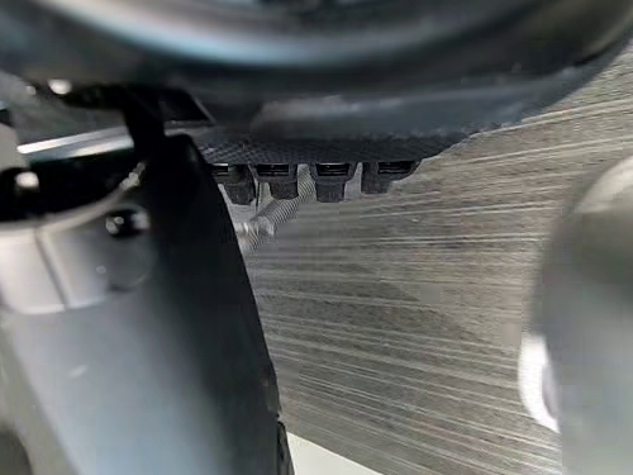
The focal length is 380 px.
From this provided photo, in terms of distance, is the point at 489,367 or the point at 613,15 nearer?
the point at 613,15

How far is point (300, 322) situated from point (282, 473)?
80.5 cm

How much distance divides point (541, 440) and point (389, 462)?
29.6 cm

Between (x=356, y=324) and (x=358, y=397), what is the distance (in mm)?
155

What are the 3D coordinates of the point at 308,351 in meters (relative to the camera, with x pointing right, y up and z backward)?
(-0.020, -0.262, -0.856)

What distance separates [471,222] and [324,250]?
0.991ft

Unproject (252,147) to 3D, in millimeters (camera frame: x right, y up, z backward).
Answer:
(-14, 19, -84)

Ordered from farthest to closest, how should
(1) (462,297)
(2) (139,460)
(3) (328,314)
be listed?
(3) (328,314) → (1) (462,297) → (2) (139,460)

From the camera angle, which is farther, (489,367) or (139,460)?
(489,367)

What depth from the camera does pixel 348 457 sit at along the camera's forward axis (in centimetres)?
79.2

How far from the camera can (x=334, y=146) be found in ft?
0.28

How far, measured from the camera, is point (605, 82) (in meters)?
0.52

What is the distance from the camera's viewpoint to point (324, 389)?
0.83m

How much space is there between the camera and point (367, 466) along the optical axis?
0.77m

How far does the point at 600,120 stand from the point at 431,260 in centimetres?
29.6

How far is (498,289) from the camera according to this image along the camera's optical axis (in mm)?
604

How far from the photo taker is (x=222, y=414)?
0.06 metres

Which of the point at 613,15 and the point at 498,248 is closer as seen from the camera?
the point at 613,15

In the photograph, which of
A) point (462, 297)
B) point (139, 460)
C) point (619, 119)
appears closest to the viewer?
point (139, 460)

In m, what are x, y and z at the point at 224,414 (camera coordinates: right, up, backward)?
(-0.015, -0.029, -0.060)

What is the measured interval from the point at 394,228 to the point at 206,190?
26.25 inches

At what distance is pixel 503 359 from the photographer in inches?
23.79

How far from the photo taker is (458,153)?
0.63m
